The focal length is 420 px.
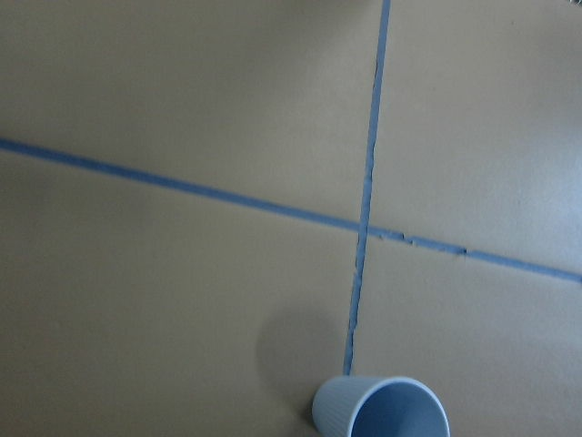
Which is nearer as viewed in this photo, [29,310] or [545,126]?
[29,310]

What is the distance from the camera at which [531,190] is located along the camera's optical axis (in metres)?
0.52

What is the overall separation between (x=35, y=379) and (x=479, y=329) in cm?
42.8

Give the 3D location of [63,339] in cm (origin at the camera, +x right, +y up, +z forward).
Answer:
(-18.6, -9.6, 34.4)

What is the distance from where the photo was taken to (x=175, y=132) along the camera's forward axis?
40.5 centimetres

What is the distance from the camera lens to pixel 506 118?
533 millimetres

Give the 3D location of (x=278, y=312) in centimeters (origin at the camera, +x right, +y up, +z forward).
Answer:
(-1.2, -8.7, 40.0)

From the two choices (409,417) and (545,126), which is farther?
(545,126)

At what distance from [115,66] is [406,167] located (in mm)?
318

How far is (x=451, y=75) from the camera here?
0.52 m

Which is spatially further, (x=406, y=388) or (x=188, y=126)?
(x=188, y=126)

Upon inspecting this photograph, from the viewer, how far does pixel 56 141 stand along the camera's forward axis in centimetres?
37.2

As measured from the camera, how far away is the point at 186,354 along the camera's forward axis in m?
0.37

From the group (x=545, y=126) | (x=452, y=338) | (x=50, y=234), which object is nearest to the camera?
(x=50, y=234)

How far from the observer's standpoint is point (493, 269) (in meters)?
0.48

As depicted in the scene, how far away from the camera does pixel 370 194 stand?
454mm

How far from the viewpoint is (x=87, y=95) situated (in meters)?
0.39

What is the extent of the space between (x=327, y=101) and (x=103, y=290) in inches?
11.55

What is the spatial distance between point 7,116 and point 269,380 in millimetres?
326

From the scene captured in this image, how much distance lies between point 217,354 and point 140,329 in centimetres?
7.0

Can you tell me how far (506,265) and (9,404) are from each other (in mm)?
503

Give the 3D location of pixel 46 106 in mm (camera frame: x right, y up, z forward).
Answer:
(-218, 102, 375)

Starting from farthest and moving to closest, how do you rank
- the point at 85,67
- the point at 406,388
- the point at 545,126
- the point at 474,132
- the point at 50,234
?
the point at 545,126, the point at 474,132, the point at 85,67, the point at 50,234, the point at 406,388
